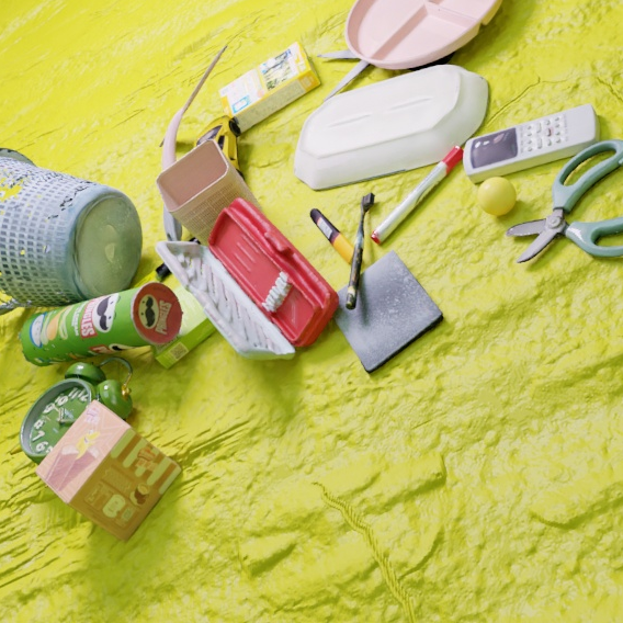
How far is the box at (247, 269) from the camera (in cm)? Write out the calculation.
Endpoints: (214, 222), (313, 343)
Real size ≈ 16.9 cm
Size in the image = √((313 − 214)² + (343 − 222)²) = 156 px
Focal length ≈ 1010 px
Distance from the camera = focal length × real size / size in the image = 1010 × 16.9 / 156 = 109.4 cm
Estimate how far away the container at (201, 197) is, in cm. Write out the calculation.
Endpoints: (160, 172), (204, 242)
Real size ≈ 10.1 cm
Size in the image = √((204 − 160)² + (242 − 172)²) = 83 px
Distance from the camera = focal length × real size / size in the image = 1010 × 10.1 / 83 = 122.9 cm
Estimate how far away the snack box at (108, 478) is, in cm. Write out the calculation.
Endpoints: (64, 434), (154, 507)
Real size ≈ 11.9 cm
Size in the image = √((154 − 64)² + (507 − 434)²) = 116 px
Distance from the camera = focal length × real size / size in the image = 1010 × 11.9 / 116 = 103.6 cm
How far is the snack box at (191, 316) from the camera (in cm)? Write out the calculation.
Endpoints: (163, 281), (208, 338)
Real size ≈ 8.6 cm
Size in the image = √((208 − 163)² + (338 − 281)²) = 73 px
Distance from the camera = focal length × real size / size in the image = 1010 × 8.6 / 73 = 119.0 cm
